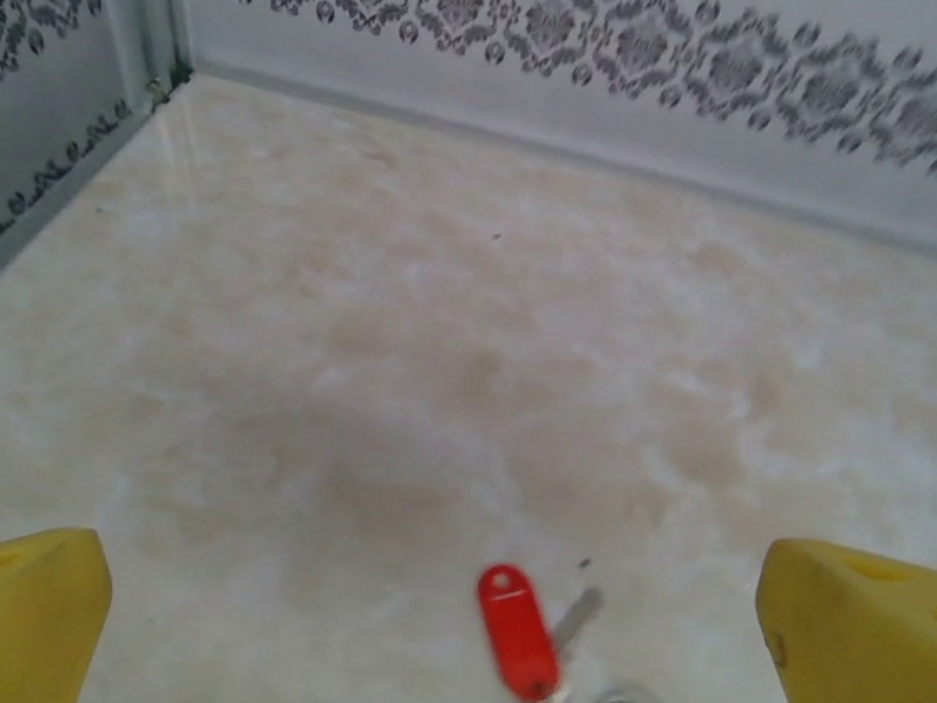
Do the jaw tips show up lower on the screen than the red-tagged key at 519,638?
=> No
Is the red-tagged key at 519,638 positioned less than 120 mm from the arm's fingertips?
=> No
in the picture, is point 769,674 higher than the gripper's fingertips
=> No
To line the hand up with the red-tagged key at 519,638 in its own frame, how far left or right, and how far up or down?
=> Right: 32 mm and down: 137 mm
